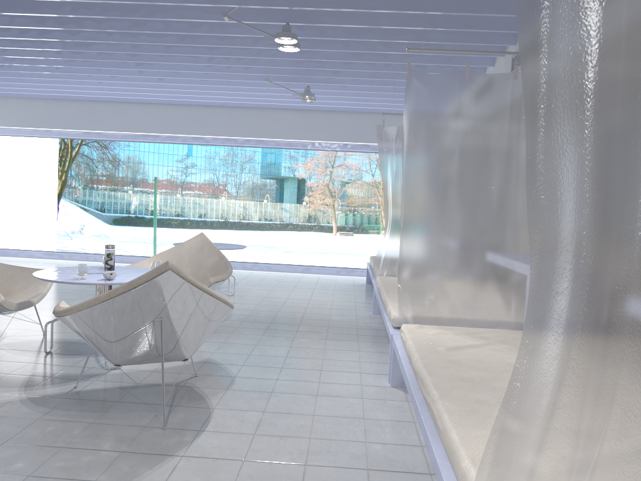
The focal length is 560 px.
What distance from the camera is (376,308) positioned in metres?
5.47

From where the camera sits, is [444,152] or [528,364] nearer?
[528,364]

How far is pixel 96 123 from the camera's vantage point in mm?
8391

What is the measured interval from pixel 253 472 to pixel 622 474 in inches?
56.0

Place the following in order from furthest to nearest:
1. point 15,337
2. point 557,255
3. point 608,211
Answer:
1. point 15,337
2. point 557,255
3. point 608,211

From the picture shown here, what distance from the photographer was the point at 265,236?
400 inches

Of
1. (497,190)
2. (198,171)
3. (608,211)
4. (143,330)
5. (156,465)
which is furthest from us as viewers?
(198,171)

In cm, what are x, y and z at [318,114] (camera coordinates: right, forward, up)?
(-3, 821, 186)

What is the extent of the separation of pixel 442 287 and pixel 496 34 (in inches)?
98.7

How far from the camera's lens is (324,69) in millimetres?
6078

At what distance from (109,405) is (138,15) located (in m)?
3.10

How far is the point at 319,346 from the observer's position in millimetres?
4141

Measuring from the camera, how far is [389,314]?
364 centimetres

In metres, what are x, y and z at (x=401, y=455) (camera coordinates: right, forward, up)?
(0.35, 2.37, -0.91)

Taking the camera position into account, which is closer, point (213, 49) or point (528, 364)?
point (528, 364)

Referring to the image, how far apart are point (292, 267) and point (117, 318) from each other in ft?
19.6

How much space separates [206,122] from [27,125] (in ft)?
9.03

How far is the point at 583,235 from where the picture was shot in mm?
1024

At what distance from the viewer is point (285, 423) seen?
265 centimetres

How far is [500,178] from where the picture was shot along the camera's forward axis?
323cm

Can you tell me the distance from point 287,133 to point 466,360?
20.7ft

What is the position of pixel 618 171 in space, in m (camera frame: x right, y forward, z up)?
(0.56, 1.05, 0.13)
